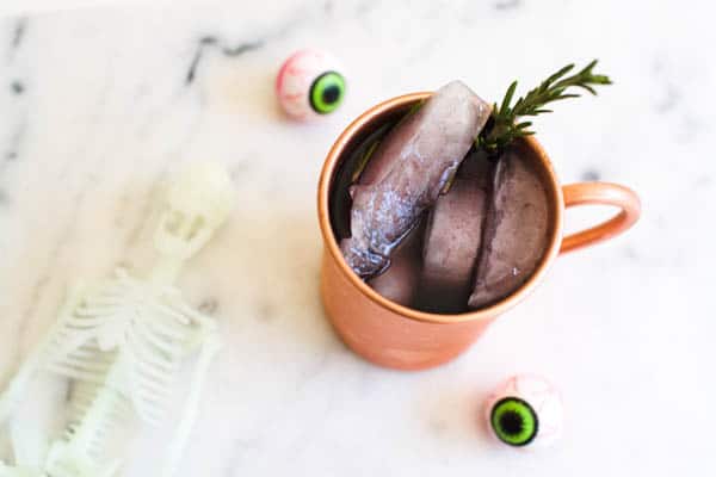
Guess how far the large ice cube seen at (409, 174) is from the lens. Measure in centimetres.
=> 51.1 cm
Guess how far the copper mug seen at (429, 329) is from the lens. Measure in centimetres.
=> 51.1 cm
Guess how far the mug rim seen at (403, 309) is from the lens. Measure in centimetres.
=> 49.4 cm
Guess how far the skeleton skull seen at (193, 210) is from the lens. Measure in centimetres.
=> 58.5 cm
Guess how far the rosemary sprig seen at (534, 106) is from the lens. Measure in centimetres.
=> 50.5 cm
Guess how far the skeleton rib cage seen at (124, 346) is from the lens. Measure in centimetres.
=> 56.3 cm
